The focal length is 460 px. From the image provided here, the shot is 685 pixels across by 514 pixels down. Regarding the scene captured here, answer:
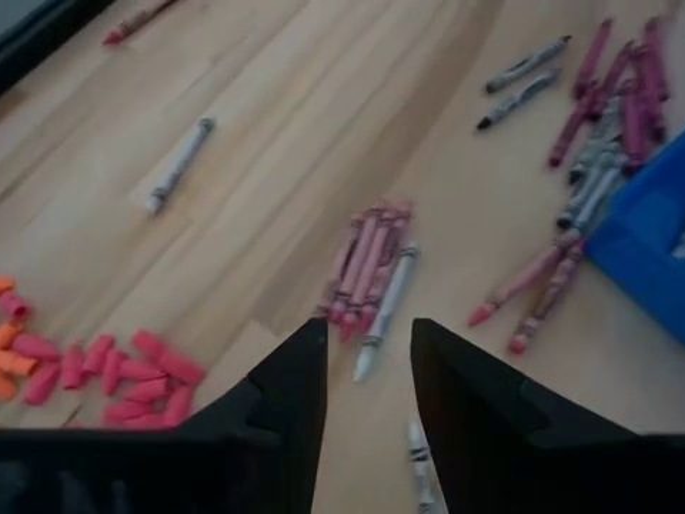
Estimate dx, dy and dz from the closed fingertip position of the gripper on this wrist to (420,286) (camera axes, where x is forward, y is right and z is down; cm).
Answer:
(17.7, 4.0, -0.2)

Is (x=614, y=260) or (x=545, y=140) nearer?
(x=614, y=260)

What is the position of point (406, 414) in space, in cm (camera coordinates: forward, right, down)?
(25.6, 3.5, 8.8)

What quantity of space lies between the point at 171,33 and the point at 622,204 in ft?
1.120

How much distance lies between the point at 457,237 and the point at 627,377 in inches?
5.01

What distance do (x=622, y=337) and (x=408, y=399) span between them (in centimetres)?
13.6

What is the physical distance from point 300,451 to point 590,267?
0.286 m

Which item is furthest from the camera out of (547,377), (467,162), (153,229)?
(467,162)

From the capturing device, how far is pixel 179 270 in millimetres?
284

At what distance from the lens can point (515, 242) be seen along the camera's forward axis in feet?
0.990

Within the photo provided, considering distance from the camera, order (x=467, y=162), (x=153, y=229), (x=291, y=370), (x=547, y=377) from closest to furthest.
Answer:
1. (x=291, y=370)
2. (x=547, y=377)
3. (x=153, y=229)
4. (x=467, y=162)

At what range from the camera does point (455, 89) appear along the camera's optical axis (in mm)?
350

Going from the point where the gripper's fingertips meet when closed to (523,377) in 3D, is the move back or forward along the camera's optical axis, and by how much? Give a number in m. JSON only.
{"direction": "back", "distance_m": 0.035}

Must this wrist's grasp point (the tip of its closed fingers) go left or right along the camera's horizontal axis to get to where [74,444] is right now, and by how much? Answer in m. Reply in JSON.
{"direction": "left", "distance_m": 0.027}

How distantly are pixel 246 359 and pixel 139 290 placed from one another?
7.9cm

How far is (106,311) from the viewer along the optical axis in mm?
272

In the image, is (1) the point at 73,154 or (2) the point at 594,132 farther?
(2) the point at 594,132

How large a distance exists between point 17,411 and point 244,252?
152 millimetres

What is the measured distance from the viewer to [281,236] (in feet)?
0.971

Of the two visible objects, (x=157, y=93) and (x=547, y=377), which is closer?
(x=547, y=377)

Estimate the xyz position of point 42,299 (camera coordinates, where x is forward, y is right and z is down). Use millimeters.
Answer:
(272, -181, 25)

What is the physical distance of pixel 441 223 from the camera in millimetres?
305

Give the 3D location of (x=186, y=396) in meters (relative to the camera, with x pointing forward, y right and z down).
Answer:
(0.250, -0.086, 0.076)

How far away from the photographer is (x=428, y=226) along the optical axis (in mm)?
303

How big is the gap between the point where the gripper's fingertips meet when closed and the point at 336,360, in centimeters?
16.2

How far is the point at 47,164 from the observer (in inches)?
12.19

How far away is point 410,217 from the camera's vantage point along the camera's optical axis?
0.303 m
